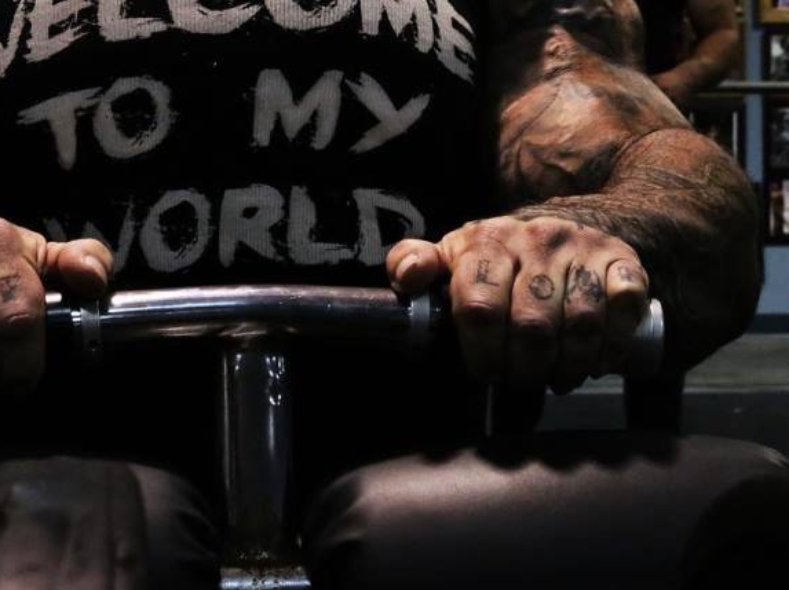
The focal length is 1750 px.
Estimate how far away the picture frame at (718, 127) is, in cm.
525.8
